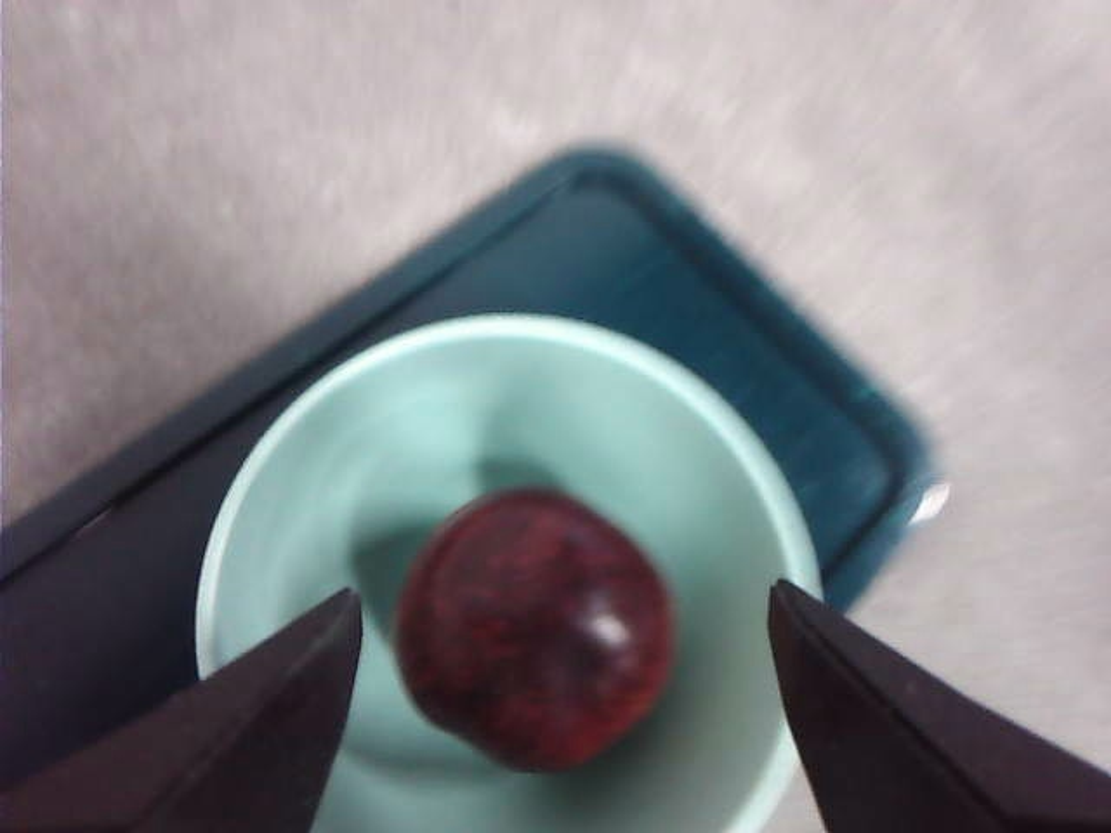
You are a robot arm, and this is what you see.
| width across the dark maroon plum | 5.7 centimetres |
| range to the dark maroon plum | 15.2 centimetres |
